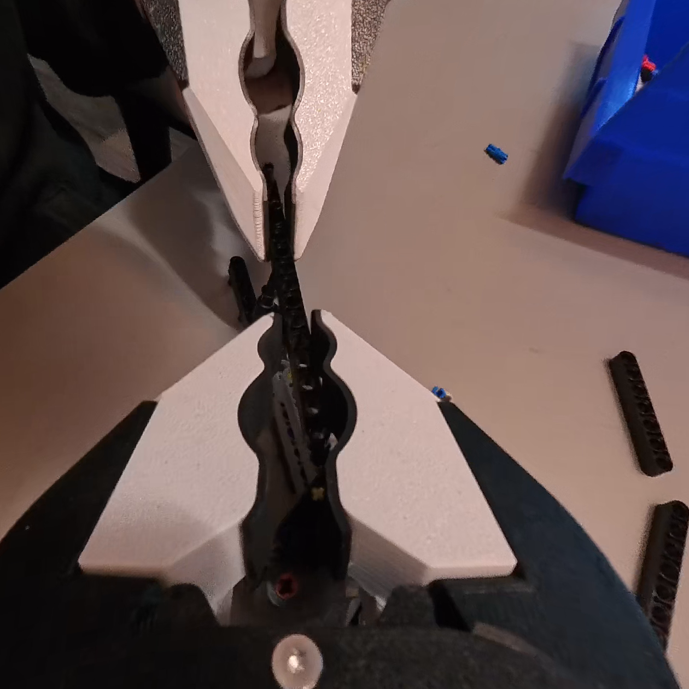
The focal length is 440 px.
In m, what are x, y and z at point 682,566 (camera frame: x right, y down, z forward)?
(0.123, 0.083, 0.177)

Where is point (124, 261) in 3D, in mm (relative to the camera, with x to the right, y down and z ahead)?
(-121, -45, 229)

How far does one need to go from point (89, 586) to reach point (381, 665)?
40mm

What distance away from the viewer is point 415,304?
0.757 ft

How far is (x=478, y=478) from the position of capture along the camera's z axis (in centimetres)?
7.9

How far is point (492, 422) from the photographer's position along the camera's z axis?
0.20 m

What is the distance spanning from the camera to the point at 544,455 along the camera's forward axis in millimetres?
195

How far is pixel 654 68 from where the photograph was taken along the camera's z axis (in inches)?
13.98

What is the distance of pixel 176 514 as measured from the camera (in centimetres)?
6.7

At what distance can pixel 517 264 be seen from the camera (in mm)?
251

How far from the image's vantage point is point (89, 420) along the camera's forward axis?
0.18 m

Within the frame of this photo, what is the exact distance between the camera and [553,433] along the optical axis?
0.658 ft

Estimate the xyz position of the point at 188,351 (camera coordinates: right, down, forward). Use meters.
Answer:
(-0.076, 0.003, 0.204)

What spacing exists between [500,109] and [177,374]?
11.29 inches

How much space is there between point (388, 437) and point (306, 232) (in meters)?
0.11

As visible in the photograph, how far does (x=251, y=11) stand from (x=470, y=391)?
174mm
